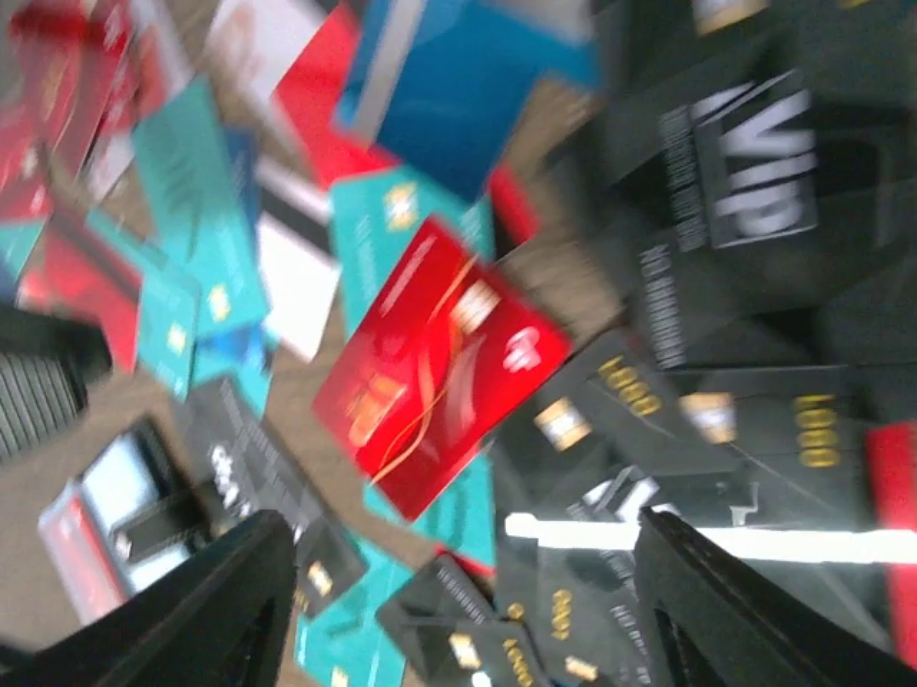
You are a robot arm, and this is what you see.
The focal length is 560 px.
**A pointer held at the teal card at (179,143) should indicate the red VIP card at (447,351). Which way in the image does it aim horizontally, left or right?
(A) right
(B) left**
(A)

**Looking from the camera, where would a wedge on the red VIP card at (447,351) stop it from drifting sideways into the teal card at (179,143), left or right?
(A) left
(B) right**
(A)

